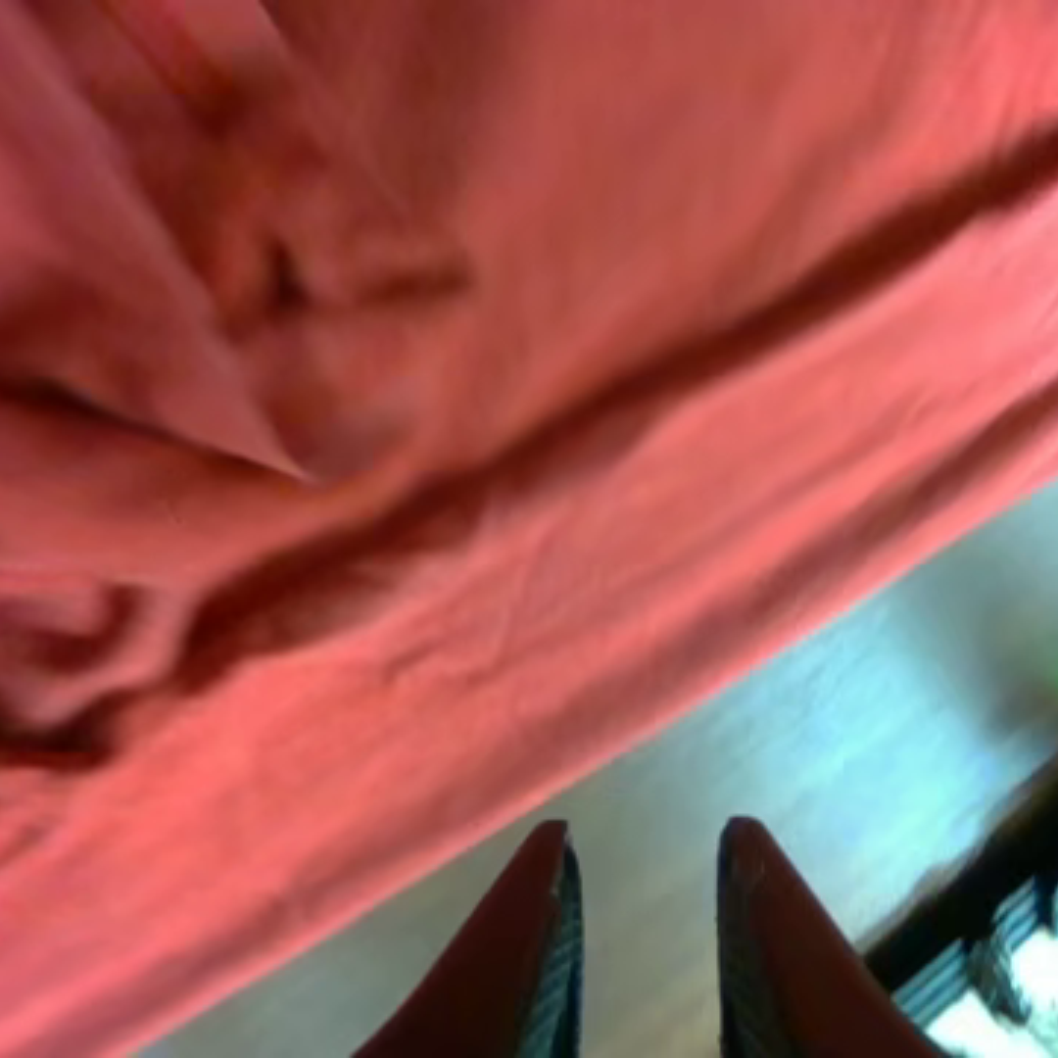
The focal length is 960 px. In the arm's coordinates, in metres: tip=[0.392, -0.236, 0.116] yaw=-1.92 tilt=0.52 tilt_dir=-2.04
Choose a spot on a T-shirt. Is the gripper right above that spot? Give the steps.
T-shirt: at (304, 442)
Going straight down, the gripper lands at: (344, 432)
Gap right in the picture ≈ -0.008 m
Gap up in the picture ≈ -0.001 m
Picture right, in the arm's axes = (cos(yaw), sin(yaw)) = (cos(-1.92), sin(-1.92)) = (-0.342, -0.940)
Picture up, in the arm's axes = (-sin(yaw), cos(yaw)) = (0.940, -0.342)
Move = gap right × picture right + gap up × picture up = -0.008 × (-0.342, -0.940) + (-0.001) × (0.940, -0.342) = (0.002, 0.008) m
Goal = tip + move = (0.392, -0.236) + (0.002, 0.008) = (0.394, -0.228) m
Distance to move = √(0.002² + 0.008²) = 0.008 m
Lined up (within 0.02 m)? 0.008 < 0.02, so yes
